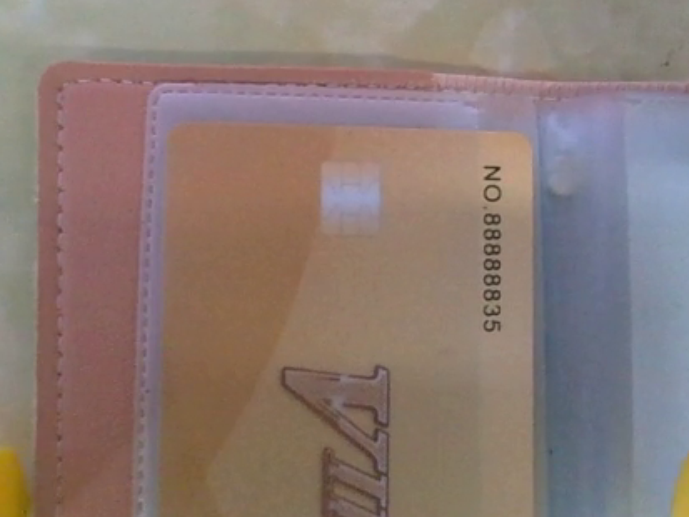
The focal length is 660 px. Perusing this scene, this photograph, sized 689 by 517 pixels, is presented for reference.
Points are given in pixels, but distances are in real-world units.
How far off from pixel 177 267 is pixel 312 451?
3.3 centimetres

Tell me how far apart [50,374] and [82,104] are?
40 millimetres

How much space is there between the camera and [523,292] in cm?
9.8

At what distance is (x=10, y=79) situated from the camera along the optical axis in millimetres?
99

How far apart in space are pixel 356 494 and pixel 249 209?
0.04m

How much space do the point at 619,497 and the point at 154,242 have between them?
0.266 ft

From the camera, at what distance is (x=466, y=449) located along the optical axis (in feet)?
0.32

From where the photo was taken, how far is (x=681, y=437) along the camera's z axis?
0.10m

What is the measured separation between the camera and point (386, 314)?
96 millimetres

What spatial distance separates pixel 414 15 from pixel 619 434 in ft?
0.24

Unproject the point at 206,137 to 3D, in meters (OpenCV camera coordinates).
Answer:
(-0.020, -0.018, 0.096)

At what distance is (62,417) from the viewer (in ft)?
0.31

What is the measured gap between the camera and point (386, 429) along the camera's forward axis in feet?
0.32

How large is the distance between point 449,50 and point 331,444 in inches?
2.58

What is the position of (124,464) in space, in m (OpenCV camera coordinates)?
(-0.032, 0.029, 0.094)

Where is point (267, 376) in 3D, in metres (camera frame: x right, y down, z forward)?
(-0.011, 0.017, 0.095)

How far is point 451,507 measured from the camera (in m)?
0.10

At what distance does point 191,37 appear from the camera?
10.2 cm
